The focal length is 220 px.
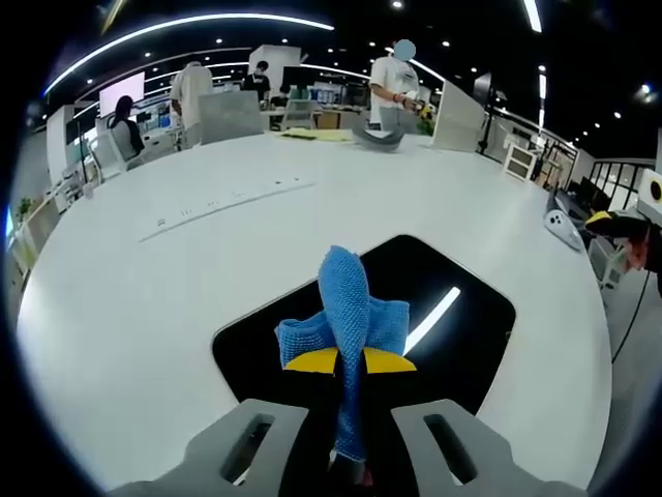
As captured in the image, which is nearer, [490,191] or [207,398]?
[207,398]

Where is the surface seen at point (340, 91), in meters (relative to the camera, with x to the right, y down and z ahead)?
(-0.047, -4.324, 4.710)

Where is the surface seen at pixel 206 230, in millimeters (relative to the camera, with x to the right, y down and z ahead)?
(-165, -27, 227)

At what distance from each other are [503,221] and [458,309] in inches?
12.16

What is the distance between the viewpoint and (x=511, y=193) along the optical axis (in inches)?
22.30

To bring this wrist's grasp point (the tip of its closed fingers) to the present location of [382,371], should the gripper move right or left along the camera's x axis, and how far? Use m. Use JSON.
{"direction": "right", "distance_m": 0.019}

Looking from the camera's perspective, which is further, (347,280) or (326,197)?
(326,197)

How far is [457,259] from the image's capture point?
0.232m

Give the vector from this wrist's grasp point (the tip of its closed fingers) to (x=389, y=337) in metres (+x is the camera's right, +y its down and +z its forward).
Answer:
(0.032, 0.001, 0.002)

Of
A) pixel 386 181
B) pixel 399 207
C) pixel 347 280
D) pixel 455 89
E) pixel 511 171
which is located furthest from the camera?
pixel 511 171

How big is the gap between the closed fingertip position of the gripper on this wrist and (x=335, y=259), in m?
0.050

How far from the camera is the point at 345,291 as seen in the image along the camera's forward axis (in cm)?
12.6

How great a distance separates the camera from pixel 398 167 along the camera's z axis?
19.92 inches

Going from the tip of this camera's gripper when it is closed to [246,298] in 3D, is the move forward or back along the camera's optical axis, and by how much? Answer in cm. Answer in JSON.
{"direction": "forward", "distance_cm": 3.7}

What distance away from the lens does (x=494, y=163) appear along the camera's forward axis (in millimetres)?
1178

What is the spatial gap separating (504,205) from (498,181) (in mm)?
324

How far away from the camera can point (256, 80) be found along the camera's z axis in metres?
2.958

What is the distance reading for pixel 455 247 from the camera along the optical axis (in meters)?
0.250

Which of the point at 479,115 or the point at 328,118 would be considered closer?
the point at 479,115

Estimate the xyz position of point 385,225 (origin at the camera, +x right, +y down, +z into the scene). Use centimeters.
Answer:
(5.4, -3.5, 27.1)

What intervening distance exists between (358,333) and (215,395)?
0.100 meters

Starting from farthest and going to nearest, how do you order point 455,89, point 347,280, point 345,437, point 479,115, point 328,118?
point 328,118 > point 479,115 > point 455,89 > point 347,280 > point 345,437

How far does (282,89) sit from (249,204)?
436.3 cm

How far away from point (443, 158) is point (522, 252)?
0.600 m

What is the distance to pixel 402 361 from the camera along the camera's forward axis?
8.9 cm

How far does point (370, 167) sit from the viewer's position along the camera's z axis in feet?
1.542

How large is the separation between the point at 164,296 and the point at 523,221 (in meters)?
0.644
